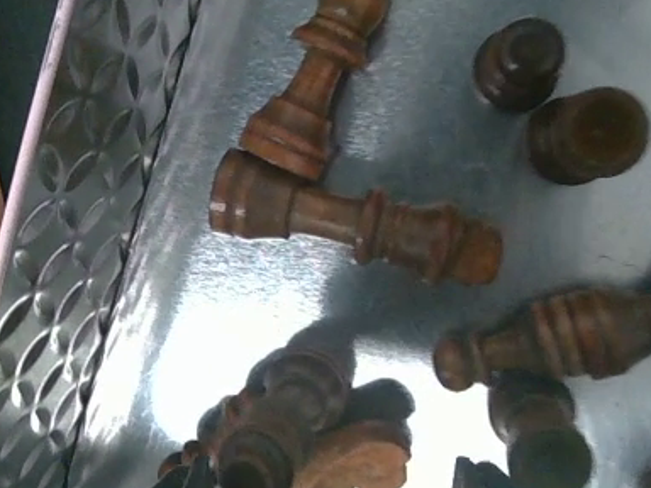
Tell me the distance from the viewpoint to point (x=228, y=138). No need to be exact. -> 5 inches.
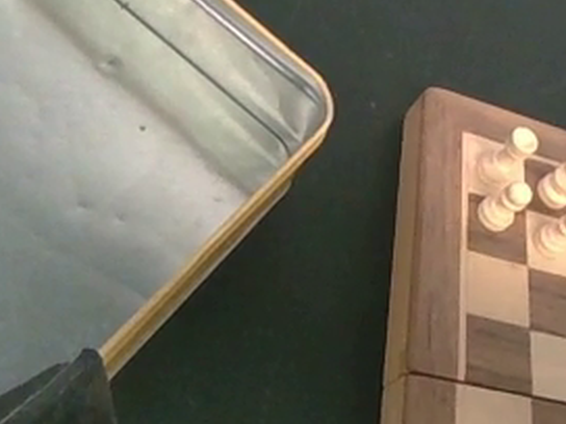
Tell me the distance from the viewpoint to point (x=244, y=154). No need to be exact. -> 14 inches.
